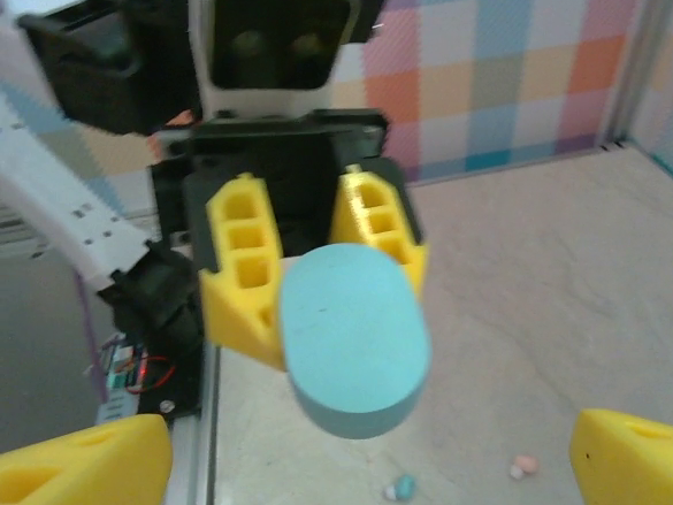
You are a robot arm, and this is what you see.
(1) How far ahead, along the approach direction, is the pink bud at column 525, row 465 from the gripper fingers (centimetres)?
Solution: Approx. 22.3 centimetres
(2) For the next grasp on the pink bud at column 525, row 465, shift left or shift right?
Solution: Right
